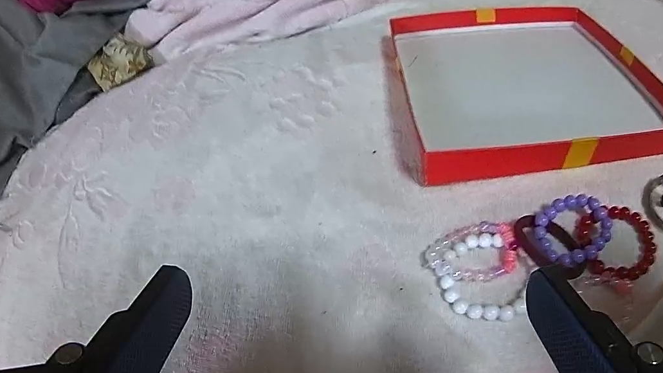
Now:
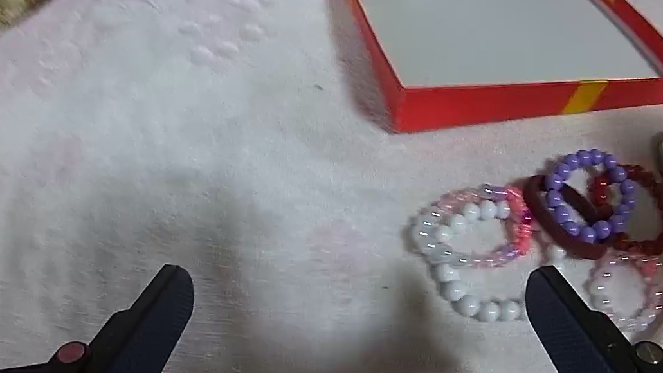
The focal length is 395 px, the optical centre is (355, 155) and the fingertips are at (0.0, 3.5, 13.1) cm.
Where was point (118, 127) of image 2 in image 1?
[220, 175]
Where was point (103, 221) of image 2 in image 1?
[209, 239]
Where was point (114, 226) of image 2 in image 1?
[218, 243]
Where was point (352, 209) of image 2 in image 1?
[387, 237]
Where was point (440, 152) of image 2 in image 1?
[458, 199]
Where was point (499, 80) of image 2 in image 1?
[513, 142]
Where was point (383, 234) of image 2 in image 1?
[407, 255]
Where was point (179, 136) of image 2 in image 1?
[268, 183]
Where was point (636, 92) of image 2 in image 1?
[637, 145]
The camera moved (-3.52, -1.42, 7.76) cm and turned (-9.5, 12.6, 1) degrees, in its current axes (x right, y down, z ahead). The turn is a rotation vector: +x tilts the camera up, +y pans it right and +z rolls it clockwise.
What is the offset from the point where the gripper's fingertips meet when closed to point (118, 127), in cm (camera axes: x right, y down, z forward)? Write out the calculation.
Same point in image 1: (220, 175)
Lens distortion: too large to triangulate
Depth by eye ≈ 22.0 cm
Right of the camera ≈ -15.3 cm
Down from the camera ≈ -1.8 cm
Offset = (right, down, depth) - fingertips = (-15.3, -1.8, 22.0) - (0.0, 3.5, 13.1) = (-15.3, -5.3, 8.9) cm
Between the fingers? no
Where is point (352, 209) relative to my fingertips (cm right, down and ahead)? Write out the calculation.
Same point in image 1: (387, 237)
Lens distortion: small
Corrected for the turn = (387, 237) rotated by (9.5, -12.6, -1) degrees = (301, 171)
Disparity in x = 301 - 352 = -51 px
Pixels from centre = 301 - 355 = -54 px
Depth = (focal length * move right - pixels from centre * move ahead) / disparity = (395 * (-3.52) - (-54) * 7.76) / (-51) = (-1390.4 - (-419.04)) / (-51) = -971.36 / (-51) = 19.0 cm
Right of the camera = (x - centre x) * depth / focal length = (352 - 355) * 19.0 / 395 = -0.1 cm
Down from the camera = (y - centre y) * depth / focal length = (209 - 155) * 19.0 / 395 = 2.6 cm
Offset = (right, down, depth) - fingertips = (-0.1, 2.6, 19.0) - (0.0, 3.5, 13.1) = (-0.1, -0.9, 5.9) cm
Between the fingers? no
